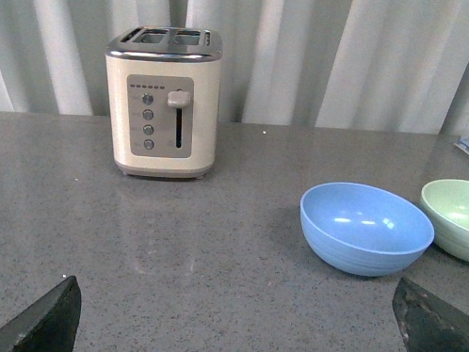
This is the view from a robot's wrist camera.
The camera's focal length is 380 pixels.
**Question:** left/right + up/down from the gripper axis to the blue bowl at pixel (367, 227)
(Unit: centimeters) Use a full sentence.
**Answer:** In gripper coordinates, pointing the fingers straight at the blue bowl at pixel (367, 227) calls for a shift of 19.1 cm to the right and 16.7 cm down.

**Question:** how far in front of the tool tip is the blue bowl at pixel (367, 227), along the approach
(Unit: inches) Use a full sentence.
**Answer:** The blue bowl at pixel (367, 227) lies ahead of the gripper tips, along the gripper axis, by 11.6 in.

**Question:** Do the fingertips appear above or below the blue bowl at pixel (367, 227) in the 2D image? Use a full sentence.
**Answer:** The fingertips appear below the blue bowl at pixel (367, 227) in the 2D image.

